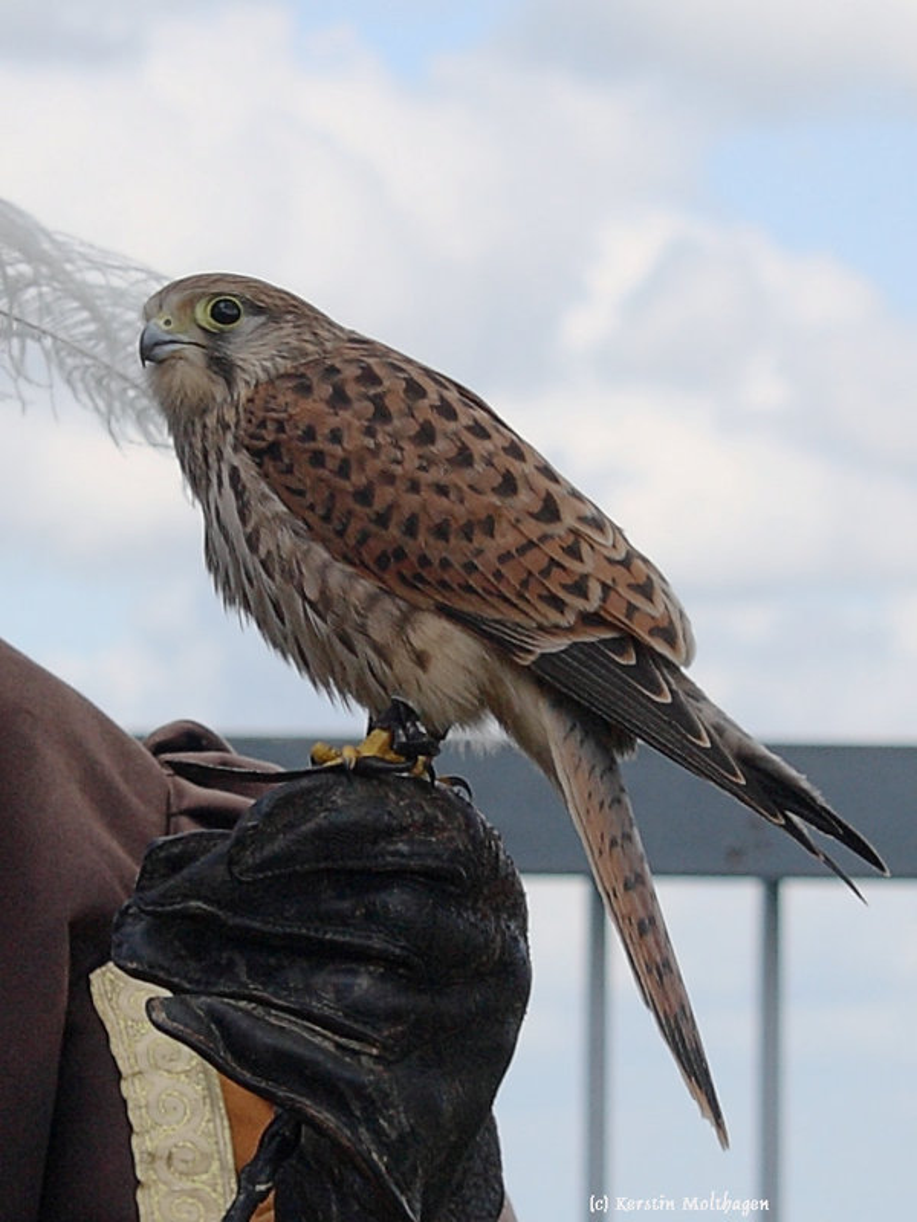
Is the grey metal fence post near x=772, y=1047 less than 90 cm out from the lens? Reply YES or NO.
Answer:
NO
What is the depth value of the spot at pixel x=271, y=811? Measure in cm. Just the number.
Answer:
121
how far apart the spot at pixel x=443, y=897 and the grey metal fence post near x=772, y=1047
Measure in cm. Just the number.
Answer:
85
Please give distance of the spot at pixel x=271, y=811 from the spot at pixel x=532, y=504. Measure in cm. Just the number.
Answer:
23
